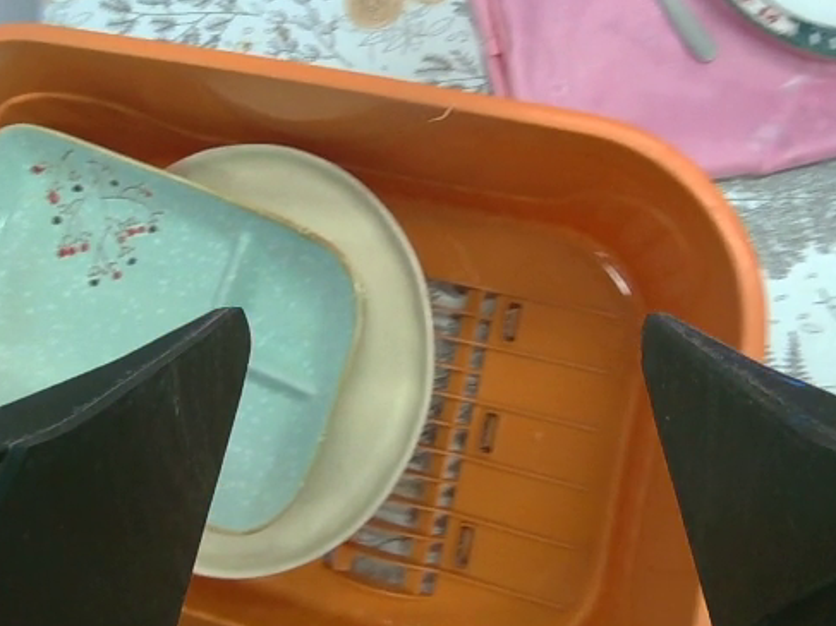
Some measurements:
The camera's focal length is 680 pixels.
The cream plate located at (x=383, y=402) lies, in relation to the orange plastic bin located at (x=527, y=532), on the left side of it in the image.
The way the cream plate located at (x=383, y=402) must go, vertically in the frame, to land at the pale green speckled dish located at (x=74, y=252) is up.
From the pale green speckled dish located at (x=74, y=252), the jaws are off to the right as seen in the photo.
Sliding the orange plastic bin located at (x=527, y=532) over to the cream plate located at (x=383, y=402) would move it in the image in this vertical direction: up.
